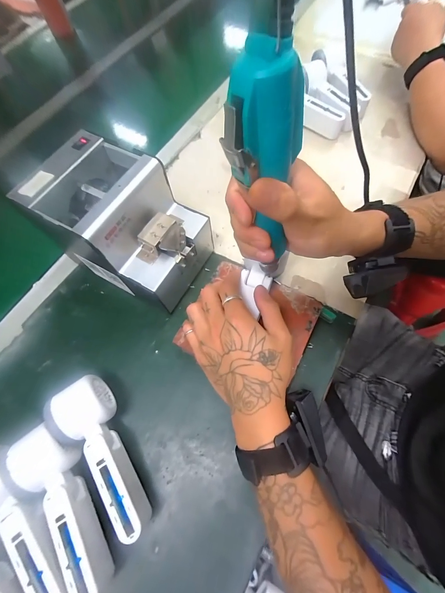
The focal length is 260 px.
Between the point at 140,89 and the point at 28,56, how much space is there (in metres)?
0.399

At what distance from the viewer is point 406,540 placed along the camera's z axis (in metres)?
0.341

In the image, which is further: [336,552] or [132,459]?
[132,459]

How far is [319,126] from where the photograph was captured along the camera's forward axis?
0.469 m

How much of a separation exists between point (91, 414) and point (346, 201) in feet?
1.532

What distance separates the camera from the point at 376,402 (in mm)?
391

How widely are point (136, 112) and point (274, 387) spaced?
1.391 m

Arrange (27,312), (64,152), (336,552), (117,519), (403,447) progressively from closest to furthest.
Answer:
(336,552) < (117,519) < (64,152) < (403,447) < (27,312)

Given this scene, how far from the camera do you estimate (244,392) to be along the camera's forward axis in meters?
0.244

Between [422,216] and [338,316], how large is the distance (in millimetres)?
148

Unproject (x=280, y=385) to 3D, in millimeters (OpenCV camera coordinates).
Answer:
(56, 85, 245)

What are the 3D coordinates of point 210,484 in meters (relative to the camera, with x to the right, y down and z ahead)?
(-0.014, 0.208, 0.287)

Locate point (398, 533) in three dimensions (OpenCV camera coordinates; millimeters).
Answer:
(240, 323, 348)

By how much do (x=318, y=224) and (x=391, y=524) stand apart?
1.419 feet

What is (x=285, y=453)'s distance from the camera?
0.221 meters

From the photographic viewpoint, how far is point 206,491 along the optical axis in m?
0.284

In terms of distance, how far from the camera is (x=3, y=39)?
2.440 feet

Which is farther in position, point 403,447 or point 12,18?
point 12,18

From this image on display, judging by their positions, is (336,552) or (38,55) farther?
(38,55)

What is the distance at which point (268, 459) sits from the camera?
0.225 meters

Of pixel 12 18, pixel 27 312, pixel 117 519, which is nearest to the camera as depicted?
pixel 117 519

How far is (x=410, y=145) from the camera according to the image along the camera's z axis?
18.04 inches

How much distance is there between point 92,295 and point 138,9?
115.6 cm
